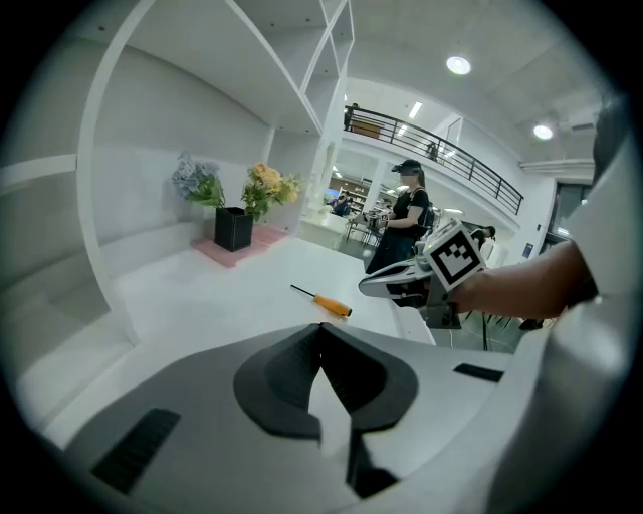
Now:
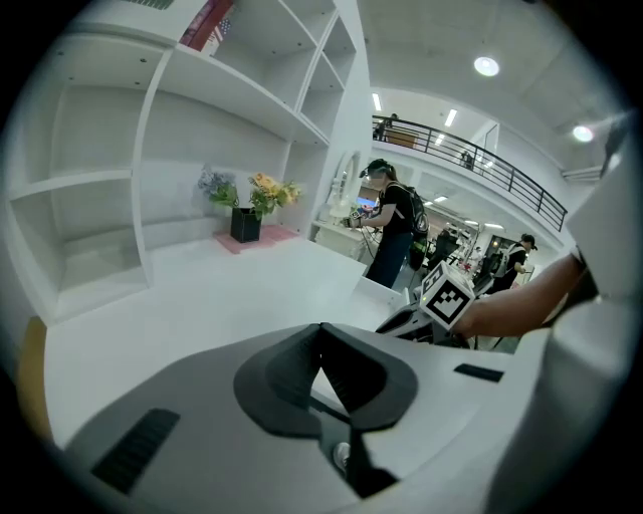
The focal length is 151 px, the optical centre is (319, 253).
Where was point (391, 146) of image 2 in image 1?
[357, 136]
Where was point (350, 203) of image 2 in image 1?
[323, 194]
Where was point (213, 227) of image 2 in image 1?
[191, 234]
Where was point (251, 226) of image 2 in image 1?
[243, 229]
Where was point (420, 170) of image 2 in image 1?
[385, 160]
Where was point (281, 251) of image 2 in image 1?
[280, 256]
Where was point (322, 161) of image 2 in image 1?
[312, 151]
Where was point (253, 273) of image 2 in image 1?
[264, 291]
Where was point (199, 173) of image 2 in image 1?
[174, 163]
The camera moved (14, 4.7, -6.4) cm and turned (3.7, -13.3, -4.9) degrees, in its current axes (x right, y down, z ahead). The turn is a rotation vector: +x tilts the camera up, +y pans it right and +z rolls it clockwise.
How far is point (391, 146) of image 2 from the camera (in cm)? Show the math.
Same point in image 1: (357, 136)
Lens distortion: too large to triangulate
Depth by eye ~ 323.2 cm
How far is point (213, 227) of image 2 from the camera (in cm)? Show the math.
Same point in image 1: (191, 234)
Lens distortion: too large to triangulate
Depth by eye ~ 56.2 cm
